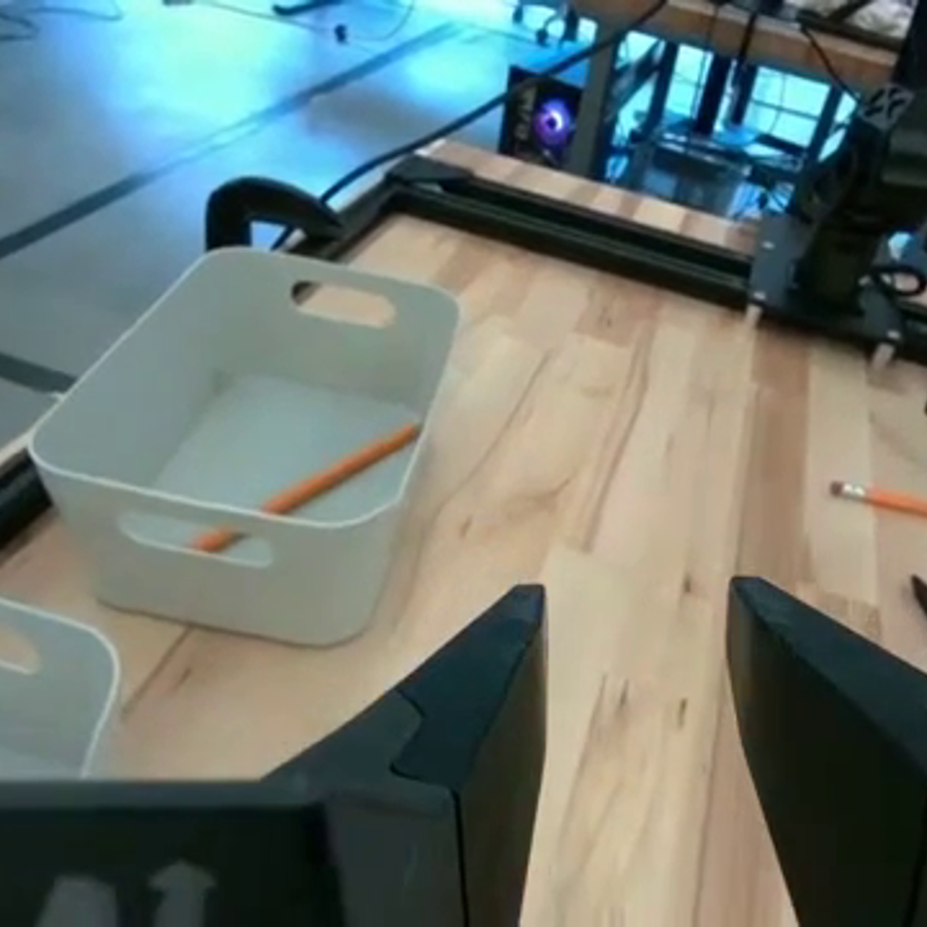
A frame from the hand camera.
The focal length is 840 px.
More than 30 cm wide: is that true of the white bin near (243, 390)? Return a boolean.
false

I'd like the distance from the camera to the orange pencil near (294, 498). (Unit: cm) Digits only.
41.5

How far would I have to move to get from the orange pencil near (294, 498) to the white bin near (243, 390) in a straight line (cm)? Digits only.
10.0

